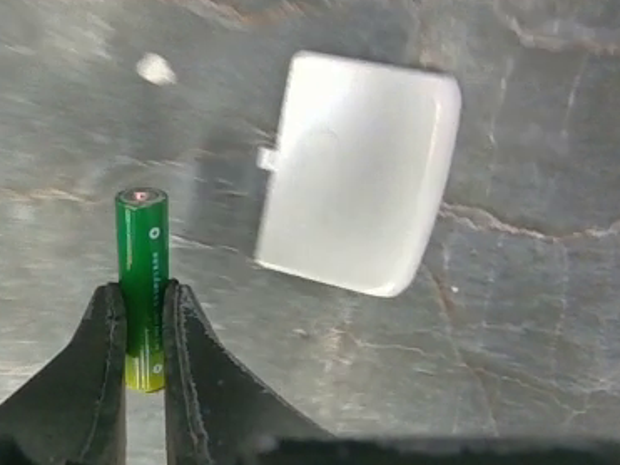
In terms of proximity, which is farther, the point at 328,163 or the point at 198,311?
the point at 328,163

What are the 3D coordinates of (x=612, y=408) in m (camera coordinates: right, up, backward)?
(0.066, -0.040, -0.181)

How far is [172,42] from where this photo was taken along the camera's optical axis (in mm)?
155

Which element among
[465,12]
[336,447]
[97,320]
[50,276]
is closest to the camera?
[336,447]

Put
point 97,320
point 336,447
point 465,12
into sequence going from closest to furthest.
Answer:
point 336,447
point 97,320
point 465,12

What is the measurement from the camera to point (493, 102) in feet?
0.520

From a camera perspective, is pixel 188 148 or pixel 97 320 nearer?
pixel 97 320

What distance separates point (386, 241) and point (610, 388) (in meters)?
0.061

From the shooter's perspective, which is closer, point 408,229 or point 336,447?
point 336,447

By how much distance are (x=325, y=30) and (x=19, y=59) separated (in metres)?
0.069

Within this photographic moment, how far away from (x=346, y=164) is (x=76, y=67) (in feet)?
0.211

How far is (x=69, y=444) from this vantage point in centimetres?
6.9

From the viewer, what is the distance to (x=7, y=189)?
6.58 inches

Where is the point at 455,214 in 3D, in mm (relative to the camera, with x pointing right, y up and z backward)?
(30, 4, -167)

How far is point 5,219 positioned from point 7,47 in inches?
1.68

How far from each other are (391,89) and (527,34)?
2.8cm

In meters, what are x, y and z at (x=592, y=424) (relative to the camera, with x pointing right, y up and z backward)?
(0.062, -0.044, -0.182)

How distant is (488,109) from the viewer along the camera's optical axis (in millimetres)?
159

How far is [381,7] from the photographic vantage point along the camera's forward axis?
0.153 metres

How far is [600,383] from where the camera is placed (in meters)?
0.179

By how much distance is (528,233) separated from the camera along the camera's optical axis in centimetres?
16.8

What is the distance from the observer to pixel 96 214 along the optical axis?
169 millimetres

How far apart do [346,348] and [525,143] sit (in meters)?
0.061
